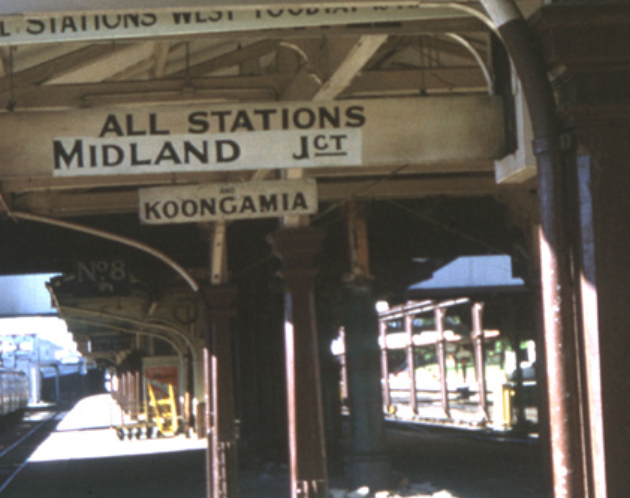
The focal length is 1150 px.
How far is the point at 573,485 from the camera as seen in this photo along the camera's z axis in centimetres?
433

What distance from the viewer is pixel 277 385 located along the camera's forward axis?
25469mm

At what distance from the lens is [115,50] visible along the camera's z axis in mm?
9711

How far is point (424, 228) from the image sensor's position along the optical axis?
20.8 meters

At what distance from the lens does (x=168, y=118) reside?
20.4ft

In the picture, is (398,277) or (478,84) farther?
(398,277)

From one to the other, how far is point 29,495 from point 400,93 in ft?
39.8

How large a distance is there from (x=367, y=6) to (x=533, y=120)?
2165 mm

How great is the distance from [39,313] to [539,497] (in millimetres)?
26178

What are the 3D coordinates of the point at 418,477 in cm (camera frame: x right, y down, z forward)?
(175, 389, 1936)

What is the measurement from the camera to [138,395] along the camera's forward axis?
147ft

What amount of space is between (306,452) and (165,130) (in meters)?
3.99

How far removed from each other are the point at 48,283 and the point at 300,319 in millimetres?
14247

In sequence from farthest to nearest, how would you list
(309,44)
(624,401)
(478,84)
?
1. (478,84)
2. (309,44)
3. (624,401)

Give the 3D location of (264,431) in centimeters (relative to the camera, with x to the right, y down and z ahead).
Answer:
(-110, 396, 2481)

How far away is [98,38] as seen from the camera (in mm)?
6468

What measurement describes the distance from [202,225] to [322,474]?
6.28m

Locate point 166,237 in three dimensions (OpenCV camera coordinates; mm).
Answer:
(-2583, -204, 20169)

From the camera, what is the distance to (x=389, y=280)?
73.4 feet

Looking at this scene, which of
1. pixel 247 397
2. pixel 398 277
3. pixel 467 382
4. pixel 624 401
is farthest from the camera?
pixel 467 382

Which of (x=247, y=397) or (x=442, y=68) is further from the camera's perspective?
(x=247, y=397)

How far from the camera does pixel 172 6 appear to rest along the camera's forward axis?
5.98 metres

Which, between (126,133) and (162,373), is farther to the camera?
(162,373)
